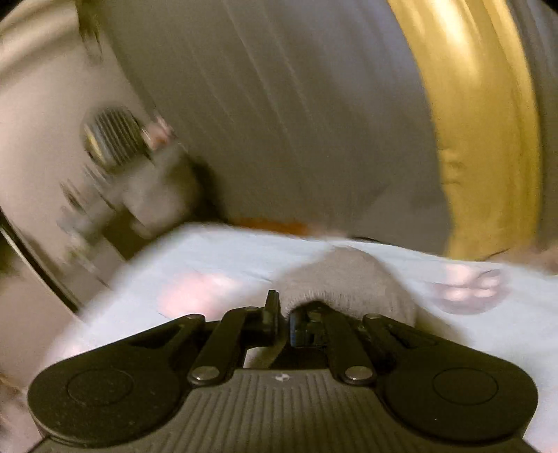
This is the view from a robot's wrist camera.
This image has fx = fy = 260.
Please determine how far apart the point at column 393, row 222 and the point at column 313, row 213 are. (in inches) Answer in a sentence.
The distance from the point at column 393, row 222 to the point at column 313, row 213 is 17.3 inches.
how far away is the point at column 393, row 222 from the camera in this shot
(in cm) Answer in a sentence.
The point at column 393, row 222 lies at roughly 88.7 centimetres from the camera.
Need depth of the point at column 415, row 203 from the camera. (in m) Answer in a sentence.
From the lens, the point at column 415, row 203 is about 0.819 metres away.
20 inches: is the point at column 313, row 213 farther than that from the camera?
yes
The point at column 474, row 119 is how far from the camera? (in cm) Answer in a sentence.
The distance from the camera to the point at column 474, row 119 is 48.2 centimetres.
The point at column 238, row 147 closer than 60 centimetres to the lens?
no
